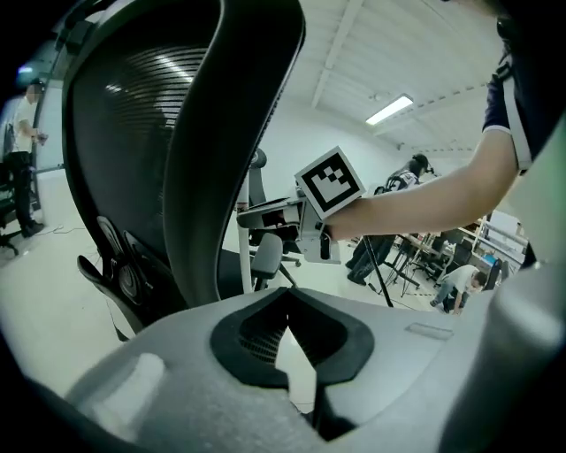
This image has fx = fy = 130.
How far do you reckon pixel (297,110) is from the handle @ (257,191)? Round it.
290 centimeters

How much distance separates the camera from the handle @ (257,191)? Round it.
112 centimeters

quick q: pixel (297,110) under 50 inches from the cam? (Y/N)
N

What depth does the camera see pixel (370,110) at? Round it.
203 centimeters

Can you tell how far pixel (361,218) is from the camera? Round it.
17 centimeters

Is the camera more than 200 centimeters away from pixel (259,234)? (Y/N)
N

